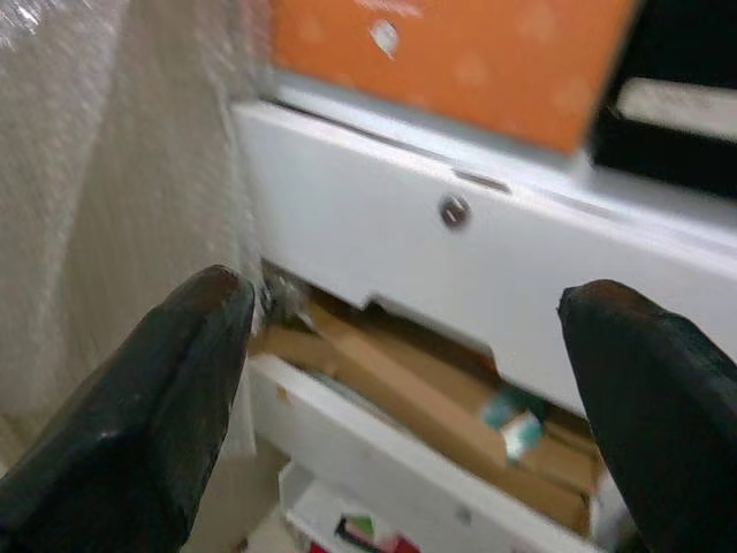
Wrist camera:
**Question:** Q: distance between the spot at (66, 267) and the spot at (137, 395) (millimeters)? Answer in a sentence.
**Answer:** The spot at (66, 267) and the spot at (137, 395) sit about 261 mm from each other.

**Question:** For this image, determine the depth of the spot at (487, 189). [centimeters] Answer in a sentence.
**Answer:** From the lens, the spot at (487, 189) is about 28.0 cm away.

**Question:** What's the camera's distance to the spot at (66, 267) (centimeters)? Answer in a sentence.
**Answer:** Looking through the camera, the spot at (66, 267) is about 27.2 cm away.

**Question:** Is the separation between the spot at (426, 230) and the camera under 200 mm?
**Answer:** no

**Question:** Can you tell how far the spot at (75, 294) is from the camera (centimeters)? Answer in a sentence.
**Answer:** From the lens, the spot at (75, 294) is about 28.9 cm away.

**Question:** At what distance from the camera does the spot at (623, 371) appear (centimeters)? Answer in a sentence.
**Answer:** The distance between the lens and the spot at (623, 371) is 7.8 cm.

